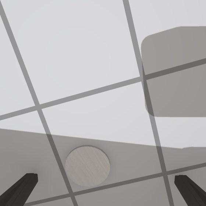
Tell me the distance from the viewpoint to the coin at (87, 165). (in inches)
about 3.4 inches

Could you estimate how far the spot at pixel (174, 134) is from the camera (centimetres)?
about 8.3 centimetres

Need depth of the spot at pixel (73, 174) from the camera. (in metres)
about 0.087 metres

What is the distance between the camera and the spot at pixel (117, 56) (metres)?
about 0.075 metres

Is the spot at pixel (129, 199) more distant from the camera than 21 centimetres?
no

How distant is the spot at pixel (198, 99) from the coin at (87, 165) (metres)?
about 0.065 metres

